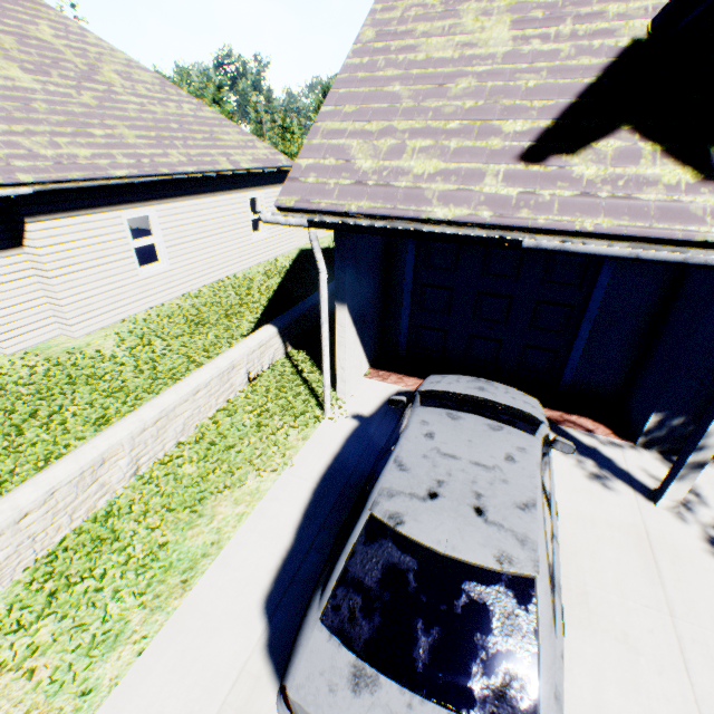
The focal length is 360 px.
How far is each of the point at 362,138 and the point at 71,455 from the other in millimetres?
5444

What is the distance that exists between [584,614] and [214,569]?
13.0 ft

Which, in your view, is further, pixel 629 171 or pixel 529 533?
pixel 629 171

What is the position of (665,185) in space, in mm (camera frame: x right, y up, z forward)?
(2996, 1663, 3467)

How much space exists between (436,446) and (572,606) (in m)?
2.30

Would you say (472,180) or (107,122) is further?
(107,122)

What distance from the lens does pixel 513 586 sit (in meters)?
2.50

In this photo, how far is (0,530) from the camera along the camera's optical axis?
3688 mm

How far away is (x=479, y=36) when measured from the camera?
5.00 meters

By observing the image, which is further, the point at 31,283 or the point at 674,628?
the point at 31,283

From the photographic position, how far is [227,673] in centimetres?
323

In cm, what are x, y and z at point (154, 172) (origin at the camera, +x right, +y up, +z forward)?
(-535, 488, 943)

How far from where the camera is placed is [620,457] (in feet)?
18.3

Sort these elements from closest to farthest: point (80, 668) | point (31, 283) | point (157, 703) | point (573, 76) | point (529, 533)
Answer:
point (529, 533), point (157, 703), point (80, 668), point (573, 76), point (31, 283)

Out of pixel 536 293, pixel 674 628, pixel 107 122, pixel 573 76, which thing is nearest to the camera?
pixel 674 628

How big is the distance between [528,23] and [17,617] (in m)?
9.21

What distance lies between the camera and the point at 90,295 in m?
8.81

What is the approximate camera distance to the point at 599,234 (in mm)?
3492

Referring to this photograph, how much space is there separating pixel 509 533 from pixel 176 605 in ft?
11.2

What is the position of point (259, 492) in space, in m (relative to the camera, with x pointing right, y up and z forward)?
(-1.35, -1.87, 4.94)

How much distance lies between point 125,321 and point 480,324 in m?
9.07

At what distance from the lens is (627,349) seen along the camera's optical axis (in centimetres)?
634

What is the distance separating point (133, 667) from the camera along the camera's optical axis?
3.25m
